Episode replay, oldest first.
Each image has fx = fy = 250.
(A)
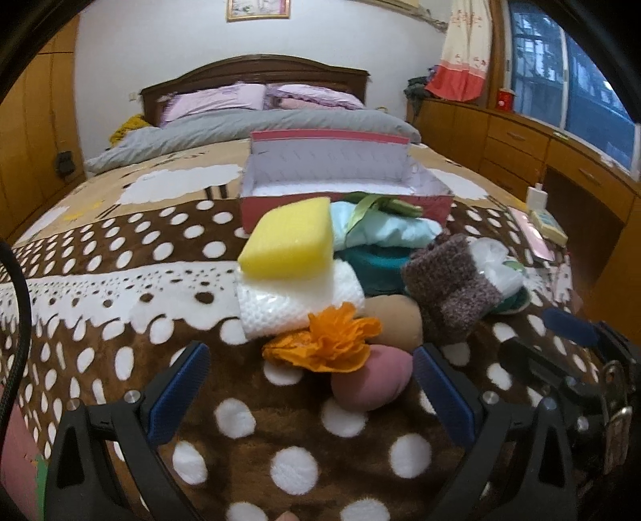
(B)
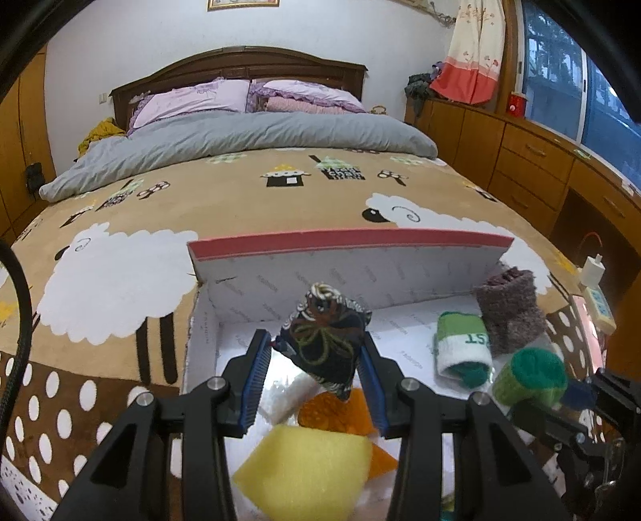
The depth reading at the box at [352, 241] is 0.160 m.
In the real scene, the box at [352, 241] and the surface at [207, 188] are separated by 0.411 m, point to point.
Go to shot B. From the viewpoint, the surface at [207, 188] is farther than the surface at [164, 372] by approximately 0.292 m.
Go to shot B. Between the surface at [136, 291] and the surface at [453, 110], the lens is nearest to the surface at [136, 291].
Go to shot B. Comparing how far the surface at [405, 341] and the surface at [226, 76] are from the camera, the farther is the surface at [226, 76].
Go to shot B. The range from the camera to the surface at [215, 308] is 0.186 m.
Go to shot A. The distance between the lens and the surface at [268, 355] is 0.144 m.
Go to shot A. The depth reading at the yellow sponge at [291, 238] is 0.143 m.
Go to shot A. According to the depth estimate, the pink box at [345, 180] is 0.406 m from the camera.
